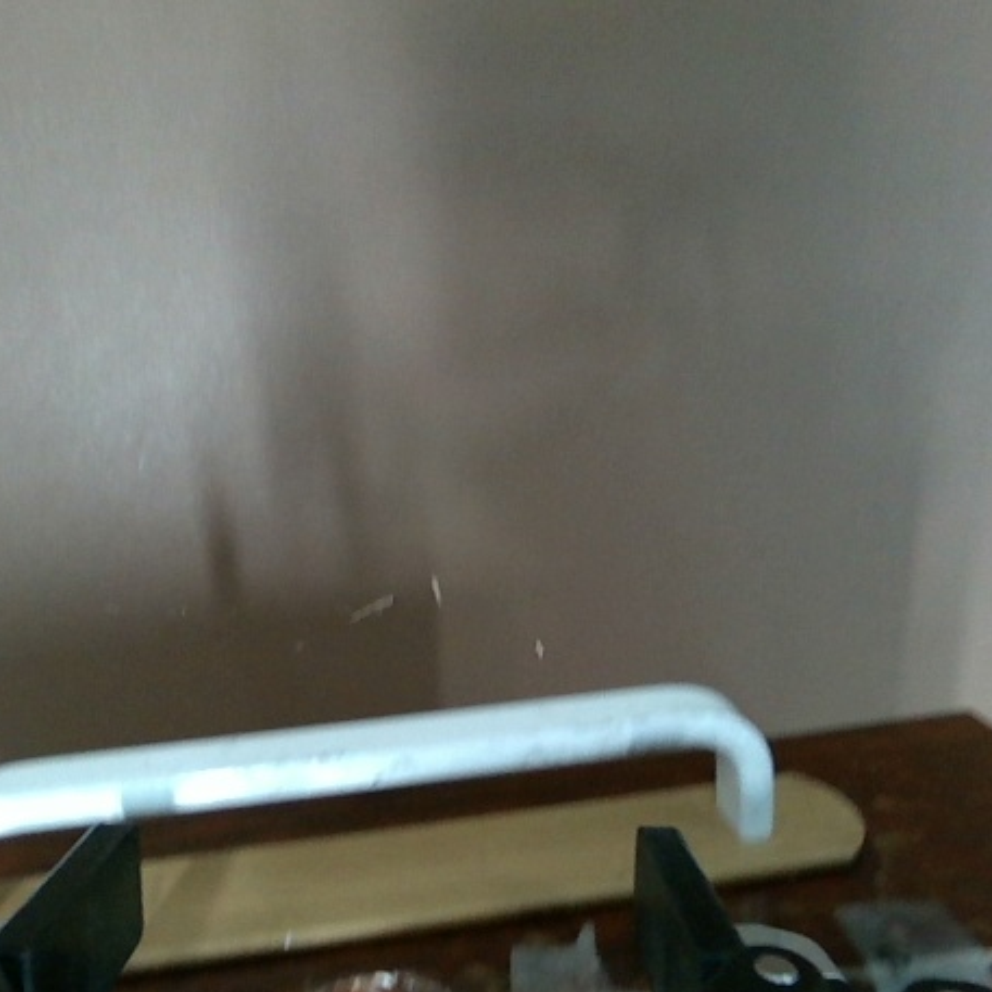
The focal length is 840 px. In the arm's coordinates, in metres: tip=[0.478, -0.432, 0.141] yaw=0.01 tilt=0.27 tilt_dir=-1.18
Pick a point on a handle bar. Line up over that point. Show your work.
Handle bar: at (396, 747)
Where the gripper would land: (370, 566)
Offset right in the image ≈ 0.002 m
Offset up in the image ≈ 0.021 m (measured in the arm's xy plane; from this camera angle, the point appears below the landing spot)
Image right, in the arm's axes = (cos(yaw), sin(yaw)) = (cos(0.01), sin(0.01)) = (1.000, 0.010)
Image up, in the arm's axes = (-sin(yaw), cos(yaw)) = (-0.010, 1.000)
Move = offset right × image right + offset up × image up = 0.002 × (1.000, 0.010) + 0.021 × (-0.010, 1.000) = (0.002, 0.021) m
New position = tip + move = (0.478, -0.432) + (0.002, 0.021) = (0.480, -0.411) m
Length of the move = √(0.002² + 0.021²) = 0.021 m
Already lined up (within 0.02 m)? 0.021 ≥ 0.02, so no
